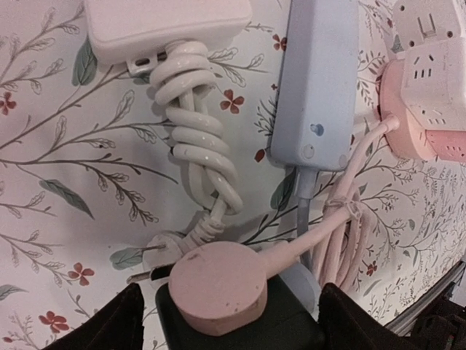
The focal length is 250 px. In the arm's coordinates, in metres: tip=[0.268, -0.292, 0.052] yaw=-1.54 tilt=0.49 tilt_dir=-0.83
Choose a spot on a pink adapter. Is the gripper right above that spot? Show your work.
Pink adapter: pixel (423, 89)
Where the gripper would land: (231, 300)
Offset right in the picture ≈ 0.155 m
Offset up in the picture ≈ 0.109 m
Picture right, in the arm's axes = (cos(yaw), sin(yaw)) = (cos(-1.54), sin(-1.54)) = (0.031, -1.000)
Picture up, in the arm's axes = (-sin(yaw), cos(yaw)) = (1.000, 0.031)
Move = offset right × picture right + offset up × picture up = 0.155 × (0.031, -1.000) + 0.109 × (1.000, 0.031) = (0.114, -0.152) m
Goal = tip + move = (0.268, -0.292) + (0.114, -0.152) = (0.382, -0.444) m
Distance to move = √(0.114² + (-0.152)²) = 0.190 m
Lined up (within 0.02 m)? 0.190 ≥ 0.02, so no
